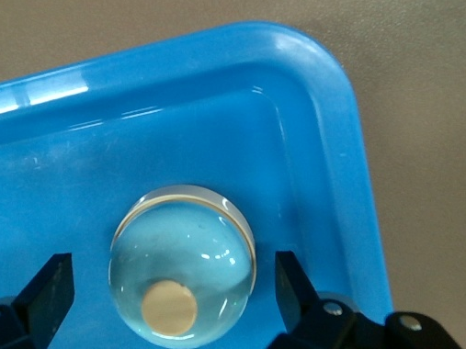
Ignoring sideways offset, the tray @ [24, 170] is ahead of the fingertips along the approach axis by 1.1 cm.
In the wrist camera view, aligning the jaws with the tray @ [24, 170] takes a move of 7.2 cm to the left and 4.0 cm up.
